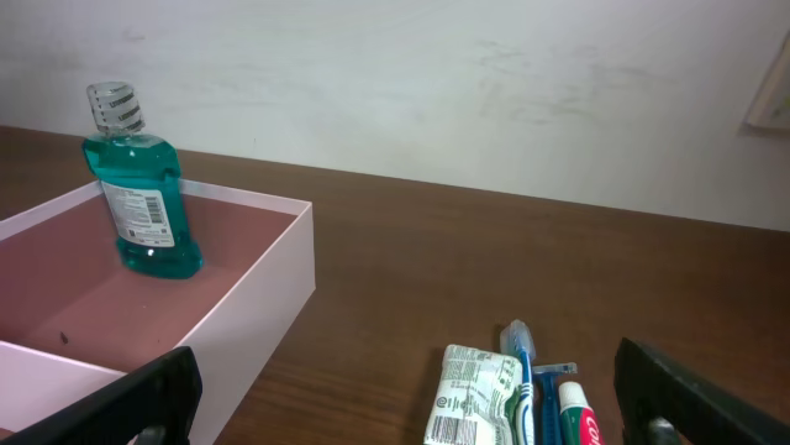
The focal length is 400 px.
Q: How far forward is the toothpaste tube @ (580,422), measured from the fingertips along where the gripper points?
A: Roughly 10.6 cm ahead of the tips.
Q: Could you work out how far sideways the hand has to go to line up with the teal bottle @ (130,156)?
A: 20.6 cm to the left, more or less.
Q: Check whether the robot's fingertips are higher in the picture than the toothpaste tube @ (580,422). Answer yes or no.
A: Yes.
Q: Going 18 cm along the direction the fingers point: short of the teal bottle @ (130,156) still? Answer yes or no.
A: Yes
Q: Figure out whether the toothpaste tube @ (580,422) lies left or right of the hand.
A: Right, no doubt.
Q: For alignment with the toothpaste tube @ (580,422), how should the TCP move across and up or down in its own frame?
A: Move 12.0 cm to the right and 15.0 cm down.
